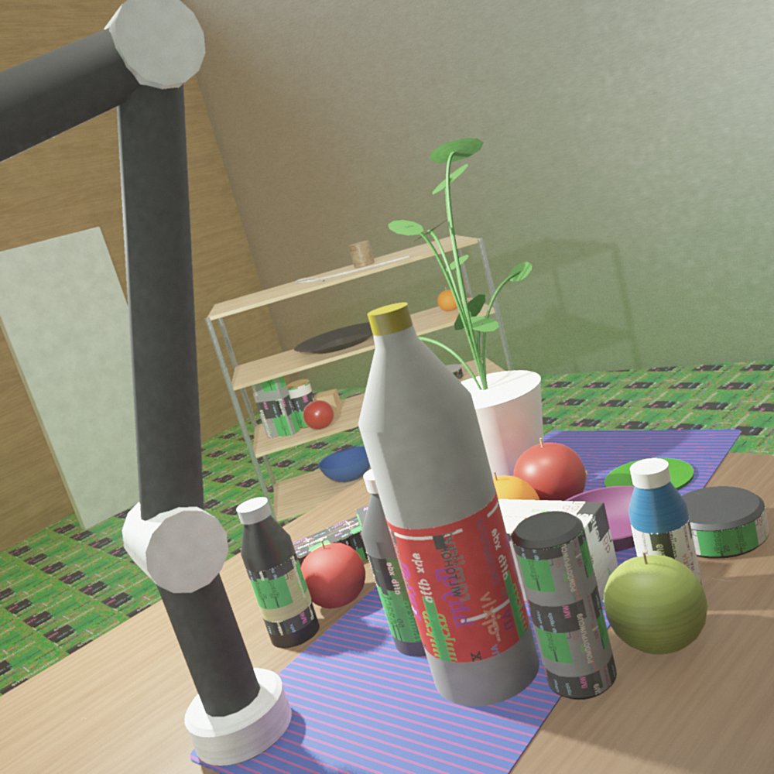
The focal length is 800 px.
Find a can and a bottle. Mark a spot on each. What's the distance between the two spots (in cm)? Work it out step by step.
Can: at (726, 521), depth: about 71.3 cm
Bottle: at (275, 577), depth: about 75.5 cm
Gap in the image plane: about 41.3 cm
Depth gap = 75.5 - 71.3 = 4.2 cm
Distance = sqrt(gap in the image plane^2 + depth gap^2) = sqrt(41.3^2 + 4.2^2) = 41.5 cm
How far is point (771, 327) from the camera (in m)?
3.310
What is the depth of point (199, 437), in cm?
60.9
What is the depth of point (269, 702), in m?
0.636
